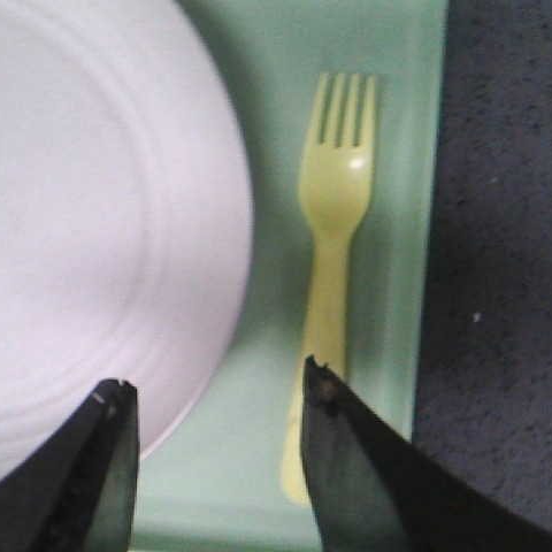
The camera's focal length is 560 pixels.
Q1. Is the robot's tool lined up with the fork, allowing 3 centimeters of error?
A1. No

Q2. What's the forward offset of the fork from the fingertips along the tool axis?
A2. 10.5 centimeters

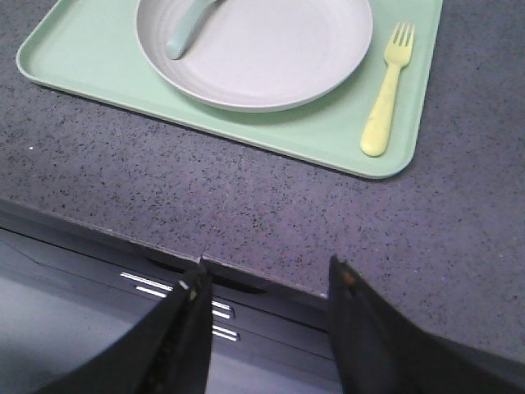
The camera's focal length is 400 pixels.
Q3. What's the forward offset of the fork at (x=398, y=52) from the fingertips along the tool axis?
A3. 32.6 centimeters

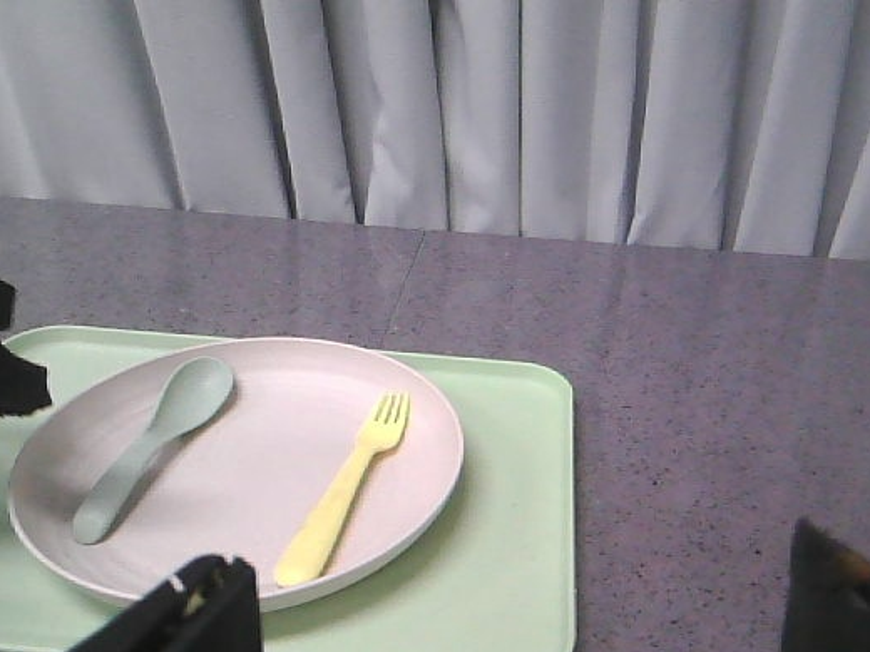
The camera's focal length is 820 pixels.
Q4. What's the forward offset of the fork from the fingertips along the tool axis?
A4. 25.0 centimeters

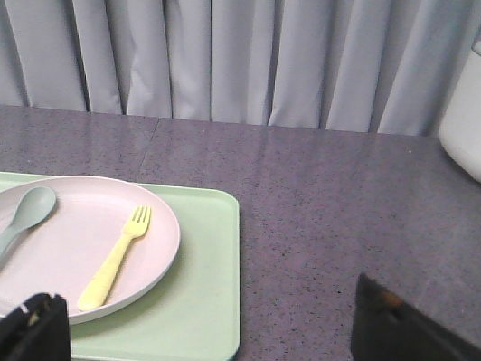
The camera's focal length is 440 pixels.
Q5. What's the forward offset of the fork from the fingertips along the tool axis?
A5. 24.6 centimeters

